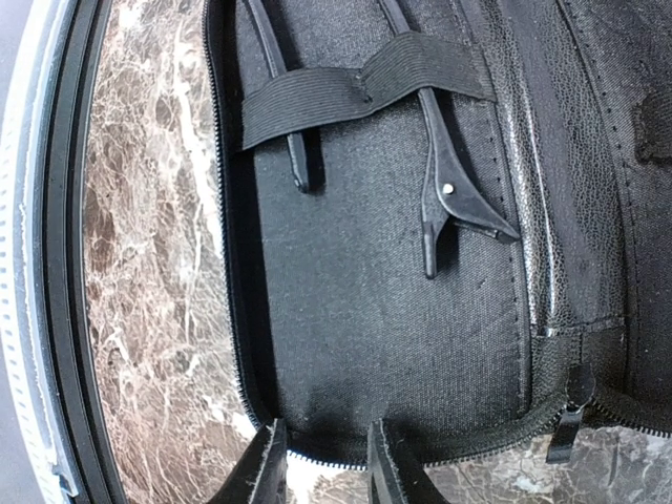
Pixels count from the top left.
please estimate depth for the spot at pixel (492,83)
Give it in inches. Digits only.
3.3
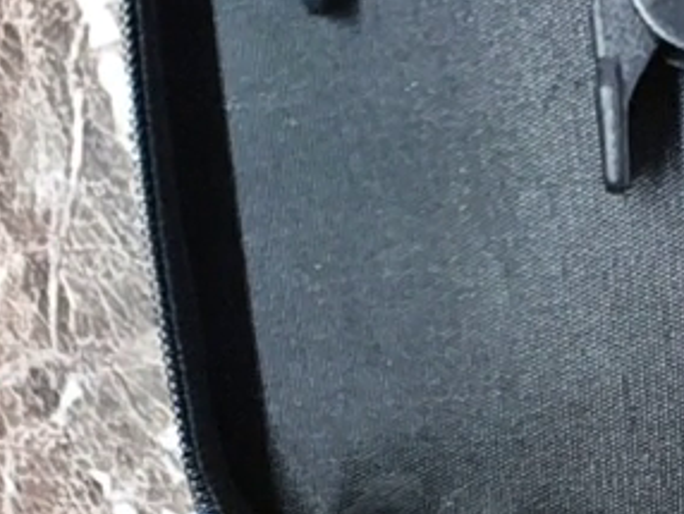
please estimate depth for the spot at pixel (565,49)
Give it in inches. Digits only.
3.5
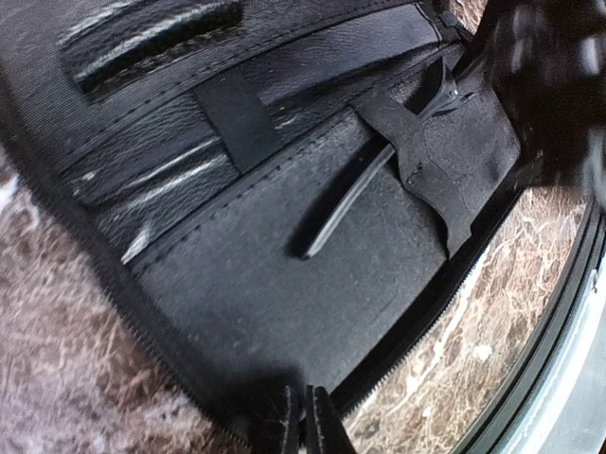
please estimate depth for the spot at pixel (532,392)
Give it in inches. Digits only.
6.8
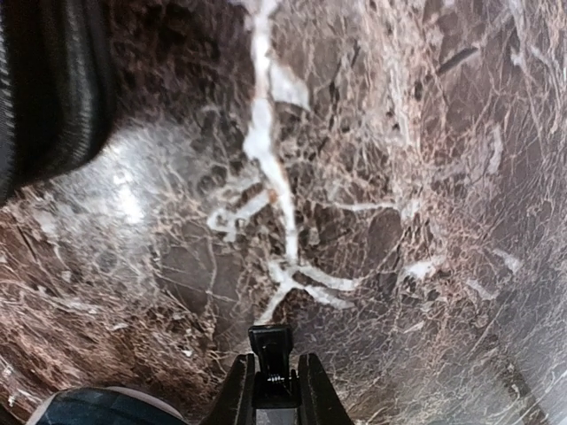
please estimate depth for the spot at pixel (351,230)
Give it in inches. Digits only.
3.6
